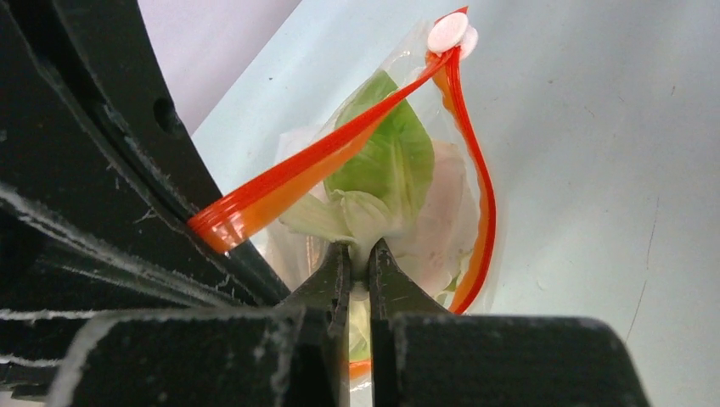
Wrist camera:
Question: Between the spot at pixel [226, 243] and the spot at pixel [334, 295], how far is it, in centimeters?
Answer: 3 centimeters

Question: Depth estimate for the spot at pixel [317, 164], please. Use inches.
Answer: 4 inches

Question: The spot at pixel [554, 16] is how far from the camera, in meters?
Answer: 0.43 meters

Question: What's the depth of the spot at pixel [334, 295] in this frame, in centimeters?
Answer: 9 centimeters

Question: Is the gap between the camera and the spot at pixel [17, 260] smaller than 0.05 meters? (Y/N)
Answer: N

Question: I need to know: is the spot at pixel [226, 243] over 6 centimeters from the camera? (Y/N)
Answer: Y

